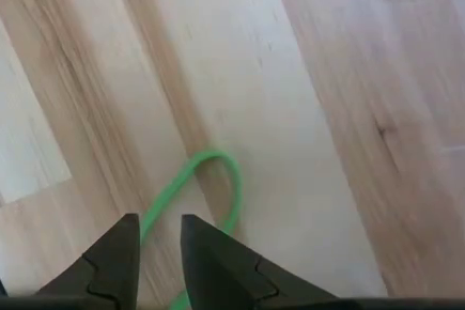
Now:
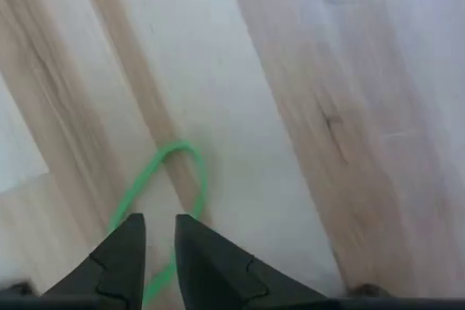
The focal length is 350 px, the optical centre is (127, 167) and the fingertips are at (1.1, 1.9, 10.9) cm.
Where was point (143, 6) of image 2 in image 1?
[179, 6]
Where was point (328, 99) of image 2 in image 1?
[382, 107]
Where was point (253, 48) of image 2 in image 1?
[299, 51]
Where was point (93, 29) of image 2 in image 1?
[124, 29]
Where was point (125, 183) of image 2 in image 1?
[153, 192]
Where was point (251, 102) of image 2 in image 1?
[295, 109]
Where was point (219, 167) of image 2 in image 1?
[257, 178]
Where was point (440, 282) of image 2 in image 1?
out of view
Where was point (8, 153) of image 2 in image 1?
[30, 157]
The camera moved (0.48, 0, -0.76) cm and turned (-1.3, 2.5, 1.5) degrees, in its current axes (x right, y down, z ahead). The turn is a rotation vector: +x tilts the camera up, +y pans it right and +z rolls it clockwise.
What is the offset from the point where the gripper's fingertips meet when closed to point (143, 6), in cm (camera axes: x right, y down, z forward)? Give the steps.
In image 1: (179, 6)
Lens distortion: small
Corrected for the turn = (179, 6) rotated by (1.3, -2.5, -1.5) degrees = (160, -4)
Disparity in x = 160 - 143 = 17 px
Pixels from centre = 160 - 127 = 33 px
Depth = (focal length · move right - pixels from centre · move ahead) / disparity = (350 · 0.48 - 33 · (-0.76)) / 17 = (168 - (-25.08)) / 17 = 193.08 / 17 = 11.4 cm
Right of the camera = (x - centre x) · depth / focal length = (143 - 127) · 11.4 / 350 = 0.5 cm
Down from the camera = (y - centre y) · depth / focal length = (6 - 167) · 11.4 / 350 = -5.2 cm
From the fingertips = (right, down, depth) - fingertips = (0.5, -5.2, 11.4) - (1.1, 1.9, 10.9) = (-0.6, -7.1, 0.5) cm
Between the fingers? no
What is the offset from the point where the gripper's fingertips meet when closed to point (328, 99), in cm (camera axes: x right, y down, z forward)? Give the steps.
In image 1: (382, 107)
Lens distortion: small
Corrected for the turn = (382, 107) rotated by (1.3, -2.5, -1.5) degrees = (359, 94)
Disparity in x = 359 - 328 = 31 px
Pixels from centre = 359 - 127 = 232 px
Depth = (focal length · move right - pixels from centre · move ahead) / disparity = (350 · 0.48 - 232 · (-0.76)) / 31 = (168 - (-176.32)) / 31 = 344.32 / 31 = 11.1 cm
Right of the camera = (x - centre x) · depth / focal length = (328 - 127) · 11.1 / 350 = 6.4 cm
Down from the camera = (y - centre y) · depth / focal length = (99 - 167) · 11.1 / 350 = -2.2 cm
From the fingertips = (right, down, depth) - fingertips = (6.4, -2.2, 11.1) - (1.1, 1.9, 10.9) = (5.3, -4.1, 0.2) cm
Between the fingers? no
